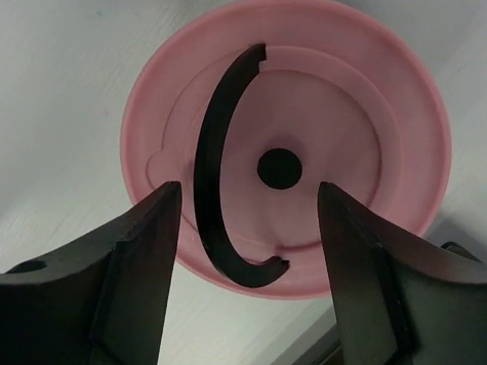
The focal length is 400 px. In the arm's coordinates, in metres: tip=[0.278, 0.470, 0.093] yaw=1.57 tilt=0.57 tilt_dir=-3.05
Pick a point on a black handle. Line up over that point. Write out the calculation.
Black handle: pixel (250, 275)
Going straight down, the gripper lands at: (249, 186)
Error right in the picture ~ 0.002 m
Error up in the picture ~ -0.022 m
Picture right, in the arm's axes = (cos(yaw), sin(yaw)) = (cos(1.57), sin(1.57)) = (0.001, 1.000)
Picture up, in the arm's axes = (-sin(yaw), cos(yaw)) = (-1.000, 0.001)
Move = error right * picture right + error up * picture up = 0.002 * (0.001, 1.000) + (-0.022) * (-1.000, 0.001) = (0.022, 0.002) m
Target = tip + move = (0.278, 0.470) + (0.022, 0.002) = (0.300, 0.472) m
Length of the move = sqrt(0.022**2 + 0.002**2) = 0.022 m
Lined up to begin with (within 0.02 m)? 0.022 >= 0.02, so no
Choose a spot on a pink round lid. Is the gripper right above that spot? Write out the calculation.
Pink round lid: pixel (341, 95)
Going straight down, the gripper lands at: (249, 186)
Error right in the picture ~ 0.033 m
Error up in the picture ~ 0.036 m
Picture right, in the arm's axes = (cos(yaw), sin(yaw)) = (cos(1.57), sin(1.57)) = (0.001, 1.000)
Picture up, in the arm's axes = (-sin(yaw), cos(yaw)) = (-1.000, 0.001)
Move = error right * picture right + error up * picture up = 0.033 * (0.001, 1.000) + 0.036 * (-1.000, 0.001) = (-0.036, 0.033) m
Target = tip + move = (0.278, 0.470) + (-0.036, 0.033) = (0.242, 0.503) m
Length of the move = sqrt((-0.036)**2 + 0.033**2) = 0.049 m
Lined up (within 0.02 m)? 0.049 >= 0.02, so no
